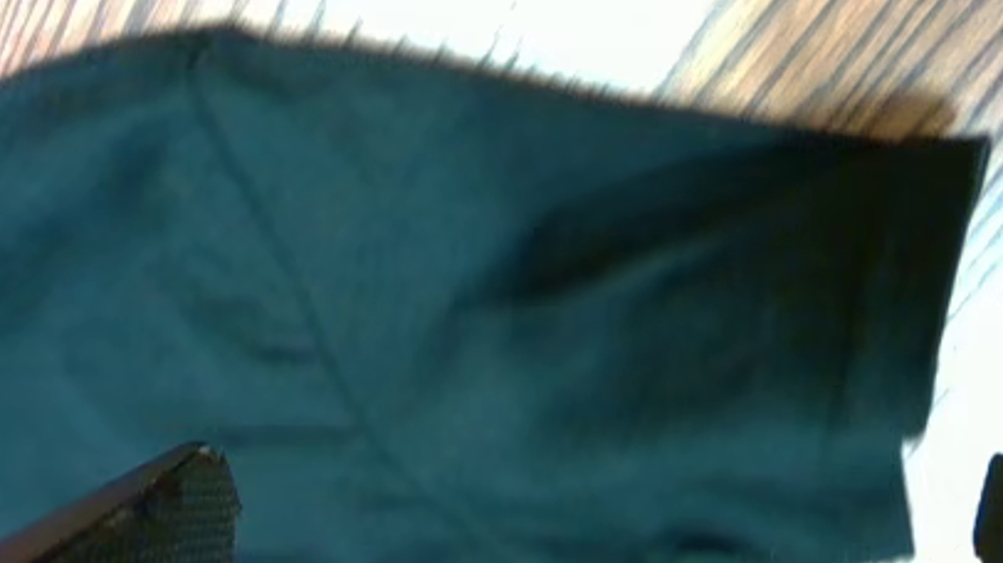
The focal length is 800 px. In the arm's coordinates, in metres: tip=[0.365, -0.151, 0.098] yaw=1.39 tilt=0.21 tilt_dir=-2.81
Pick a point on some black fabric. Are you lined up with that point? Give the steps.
Black fabric: pixel (532, 317)
Where the gripper would land: (651, 230)
Gap right in the image ≈ -0.030 m
Gap up in the image ≈ -0.025 m
Image right, in the arm's axes = (cos(yaw), sin(yaw)) = (cos(1.39), sin(1.39)) = (0.180, 0.984)
Image up, in the arm's axes = (-sin(yaw), cos(yaw)) = (-0.984, 0.180)
Move = gap right × image right + gap up × image up = -0.030 × (0.180, 0.984) + (-0.025) × (-0.984, 0.180) = (0.019, -0.034) m
Goal = tip + move = (0.365, -0.151) + (0.019, -0.034) = (0.384, -0.185) m
Length of the move = √(0.019² + (-0.034)²) = 0.039 m
Lined up (within 0.02 m)? 0.039 ≥ 0.02, so no
